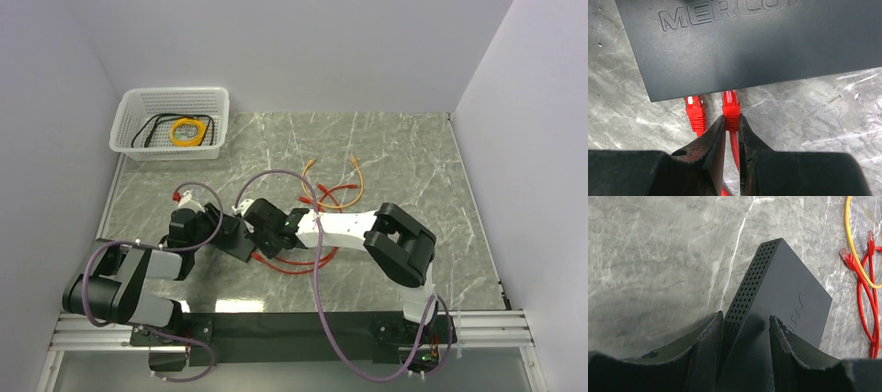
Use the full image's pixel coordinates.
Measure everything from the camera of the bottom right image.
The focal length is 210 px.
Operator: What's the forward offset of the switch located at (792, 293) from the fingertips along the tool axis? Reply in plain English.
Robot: Along where the gripper points, the separation between its tips and the switch located at (792, 293) is 3.1 centimetres.
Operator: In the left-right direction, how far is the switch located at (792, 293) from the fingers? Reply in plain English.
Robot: The side-to-side move that centers the gripper on the switch located at (792, 293) is 3.8 centimetres to the right.
